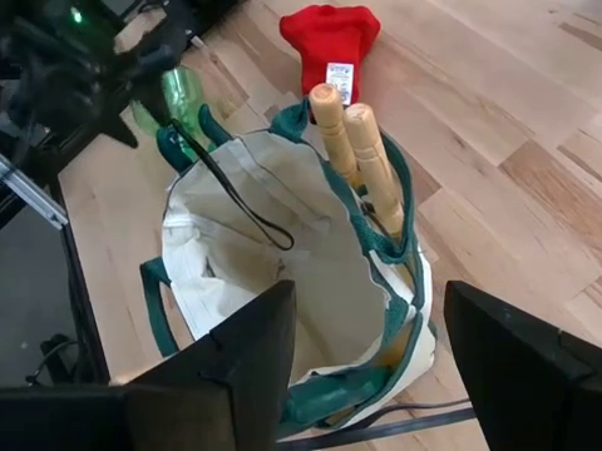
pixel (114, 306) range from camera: 512 millimeters
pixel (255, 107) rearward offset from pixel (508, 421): 443 millimeters
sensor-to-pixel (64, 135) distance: 683 millimeters
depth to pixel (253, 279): 363 millimeters
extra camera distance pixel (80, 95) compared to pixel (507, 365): 276 millimeters
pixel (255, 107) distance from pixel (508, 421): 490 millimeters
